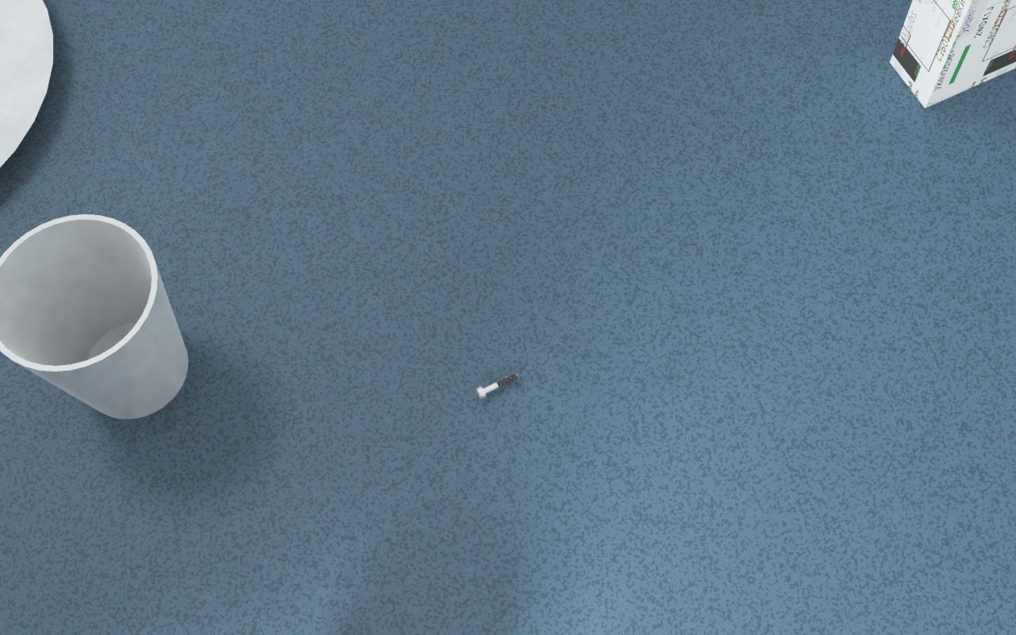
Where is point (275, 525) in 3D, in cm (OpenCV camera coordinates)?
(-12.6, 11.3, 66.2)

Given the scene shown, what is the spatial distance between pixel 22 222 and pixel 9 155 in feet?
0.137

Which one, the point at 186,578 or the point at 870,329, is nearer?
the point at 186,578

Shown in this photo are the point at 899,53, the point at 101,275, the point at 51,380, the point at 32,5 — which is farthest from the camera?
the point at 32,5

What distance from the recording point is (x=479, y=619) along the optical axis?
63.5 cm

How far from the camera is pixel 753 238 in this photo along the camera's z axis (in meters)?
0.723

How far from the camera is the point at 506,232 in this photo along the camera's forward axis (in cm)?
73.4

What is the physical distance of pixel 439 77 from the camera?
2.577 feet

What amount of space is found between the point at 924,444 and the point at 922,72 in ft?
0.760

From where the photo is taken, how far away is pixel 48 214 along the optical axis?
0.756 m

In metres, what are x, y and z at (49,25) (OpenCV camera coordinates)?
(-0.298, -0.190, 0.797)

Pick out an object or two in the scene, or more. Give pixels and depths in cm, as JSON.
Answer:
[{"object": "bolt", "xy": [494, 386], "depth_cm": 68.5}]

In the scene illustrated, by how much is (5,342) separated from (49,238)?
61 mm

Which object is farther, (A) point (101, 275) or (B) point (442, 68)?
(B) point (442, 68)

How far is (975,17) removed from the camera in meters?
0.684

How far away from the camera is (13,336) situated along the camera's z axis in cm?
63.0

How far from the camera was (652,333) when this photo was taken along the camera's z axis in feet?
2.296

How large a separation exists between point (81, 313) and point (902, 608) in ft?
1.547
